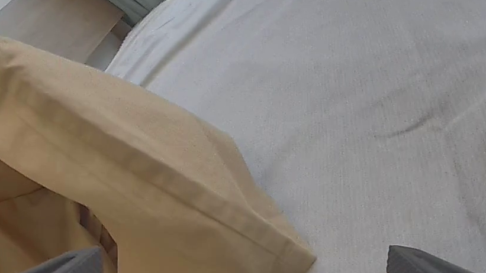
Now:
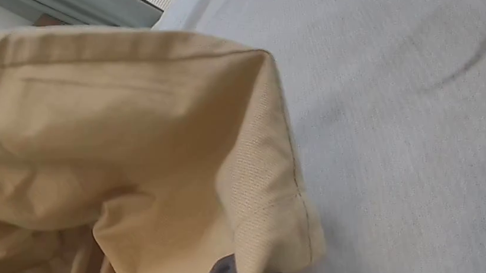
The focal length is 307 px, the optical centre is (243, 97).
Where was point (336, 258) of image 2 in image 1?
[304, 224]
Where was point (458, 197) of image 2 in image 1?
[381, 201]
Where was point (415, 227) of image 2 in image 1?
[354, 213]
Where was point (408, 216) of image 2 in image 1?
[351, 206]
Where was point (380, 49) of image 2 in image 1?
[360, 101]
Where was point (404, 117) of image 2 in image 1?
[363, 149]
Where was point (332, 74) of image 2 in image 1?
[324, 107]
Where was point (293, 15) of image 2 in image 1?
[305, 51]
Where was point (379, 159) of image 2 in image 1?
[342, 170]
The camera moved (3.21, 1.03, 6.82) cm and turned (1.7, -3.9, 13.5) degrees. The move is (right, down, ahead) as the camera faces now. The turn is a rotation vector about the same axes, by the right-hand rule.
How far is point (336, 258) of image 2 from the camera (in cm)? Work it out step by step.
Match in image 1: (304, 224)
Lens distortion: too large to triangulate
Depth by eye ~ 10.7 cm
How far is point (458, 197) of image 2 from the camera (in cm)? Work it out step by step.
Match in image 1: (381, 201)
Lens distortion: too large to triangulate
Depth by eye ~ 8.0 cm
